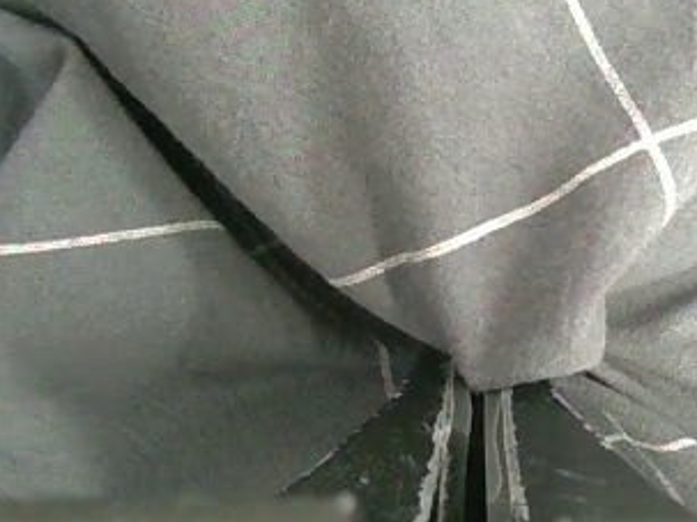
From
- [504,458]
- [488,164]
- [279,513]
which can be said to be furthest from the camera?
[488,164]

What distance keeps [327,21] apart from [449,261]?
3.3cm

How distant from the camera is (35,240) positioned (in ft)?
0.391

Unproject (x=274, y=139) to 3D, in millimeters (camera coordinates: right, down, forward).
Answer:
(-9, -15, 113)

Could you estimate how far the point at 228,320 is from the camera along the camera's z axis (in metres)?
0.126

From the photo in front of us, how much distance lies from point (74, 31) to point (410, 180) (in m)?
0.047

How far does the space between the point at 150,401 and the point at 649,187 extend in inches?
2.80

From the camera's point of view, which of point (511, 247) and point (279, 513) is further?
point (511, 247)

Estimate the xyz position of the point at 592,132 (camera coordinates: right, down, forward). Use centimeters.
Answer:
(3.1, -1.6, 11.2)

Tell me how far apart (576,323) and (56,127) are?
0.070 metres

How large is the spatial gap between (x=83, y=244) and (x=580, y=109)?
65 millimetres

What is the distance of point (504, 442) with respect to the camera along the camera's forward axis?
9.4cm

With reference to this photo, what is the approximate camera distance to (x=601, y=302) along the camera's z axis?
0.370 ft

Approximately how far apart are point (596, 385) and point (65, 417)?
7.4 cm

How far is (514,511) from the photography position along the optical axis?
75mm

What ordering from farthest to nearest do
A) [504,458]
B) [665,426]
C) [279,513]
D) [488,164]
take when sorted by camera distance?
[665,426], [488,164], [504,458], [279,513]

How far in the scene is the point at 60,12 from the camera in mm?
118

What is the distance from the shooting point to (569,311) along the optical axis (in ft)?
0.360

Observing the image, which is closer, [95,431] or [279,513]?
[279,513]

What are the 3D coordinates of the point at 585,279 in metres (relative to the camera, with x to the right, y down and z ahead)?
(0.030, 0.002, 0.110)

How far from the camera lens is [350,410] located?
12.7cm

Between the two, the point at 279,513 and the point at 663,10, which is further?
the point at 663,10

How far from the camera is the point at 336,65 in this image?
11.1 cm
